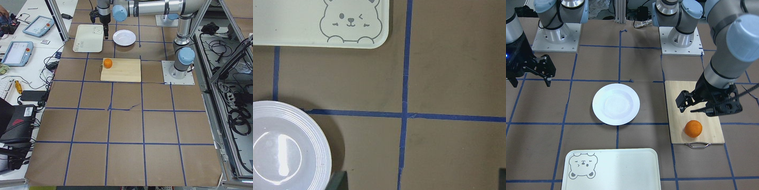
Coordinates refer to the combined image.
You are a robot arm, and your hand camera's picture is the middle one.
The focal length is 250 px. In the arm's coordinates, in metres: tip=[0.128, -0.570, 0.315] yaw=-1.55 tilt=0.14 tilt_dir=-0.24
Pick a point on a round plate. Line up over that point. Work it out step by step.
Round plate: pixel (277, 155)
Going straight down, the gripper lands at: (404, 120)
Offset right in the image: about -0.243 m
Offset up in the image: about -0.060 m
Image right, in the arm's axes = (cos(yaw), sin(yaw)) = (cos(-1.55), sin(-1.55)) = (0.021, -1.000)
Image up, in the arm's axes = (-sin(yaw), cos(yaw)) = (1.000, 0.021)
Move = offset right * image right + offset up * image up = -0.243 * (0.021, -1.000) + (-0.060) * (1.000, 0.021) = (-0.065, 0.242) m
Target = tip + move = (0.128, -0.570) + (-0.065, 0.242) = (0.063, -0.328) m
Length of the move = sqrt((-0.065)^2 + 0.242^2) = 0.251 m
Lined up before the move (within 0.02 m)? 0.251 >= 0.02, so no
